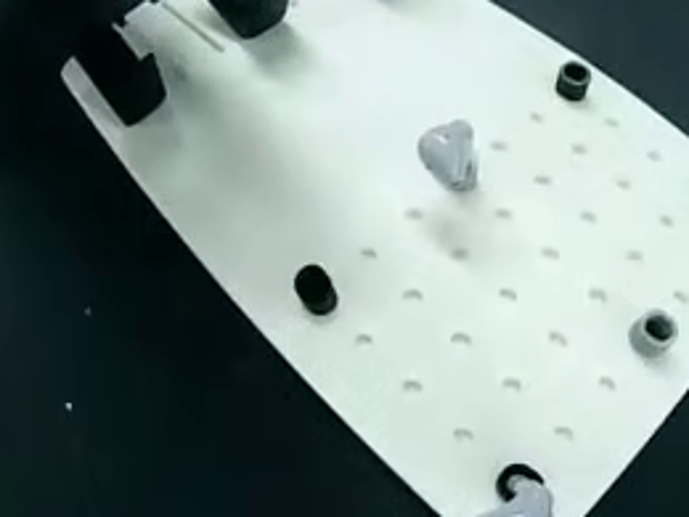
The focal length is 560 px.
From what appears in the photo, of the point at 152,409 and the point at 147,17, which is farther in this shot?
the point at 147,17

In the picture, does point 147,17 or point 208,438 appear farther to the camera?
point 147,17

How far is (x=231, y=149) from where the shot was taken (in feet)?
0.670

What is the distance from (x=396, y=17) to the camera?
225 mm

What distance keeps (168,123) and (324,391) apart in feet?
0.424

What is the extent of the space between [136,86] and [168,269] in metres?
0.073

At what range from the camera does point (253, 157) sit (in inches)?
7.89

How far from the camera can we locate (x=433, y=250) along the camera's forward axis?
172 mm

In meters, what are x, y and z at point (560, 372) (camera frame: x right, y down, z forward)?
(0.061, 0.032, 0.149)

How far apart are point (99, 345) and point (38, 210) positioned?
0.079 metres

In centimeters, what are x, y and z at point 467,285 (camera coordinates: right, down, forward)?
(3.7, 0.8, 16.5)

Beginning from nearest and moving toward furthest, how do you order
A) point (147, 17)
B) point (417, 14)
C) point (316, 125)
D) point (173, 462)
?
point (173, 462)
point (316, 125)
point (417, 14)
point (147, 17)

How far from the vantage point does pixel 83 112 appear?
0.243 m

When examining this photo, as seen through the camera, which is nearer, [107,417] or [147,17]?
[107,417]

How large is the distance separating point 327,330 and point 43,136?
0.606 ft

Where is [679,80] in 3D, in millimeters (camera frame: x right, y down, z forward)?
(138, -83, 202)

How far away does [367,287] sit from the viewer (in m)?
0.170

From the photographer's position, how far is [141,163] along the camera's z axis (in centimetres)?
21.1

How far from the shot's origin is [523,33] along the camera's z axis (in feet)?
0.695

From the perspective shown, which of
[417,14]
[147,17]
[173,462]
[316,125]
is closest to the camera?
[173,462]

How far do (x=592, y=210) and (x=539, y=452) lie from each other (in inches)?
3.22

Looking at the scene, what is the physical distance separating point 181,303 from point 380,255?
2.78 inches

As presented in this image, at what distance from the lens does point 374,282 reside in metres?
0.171
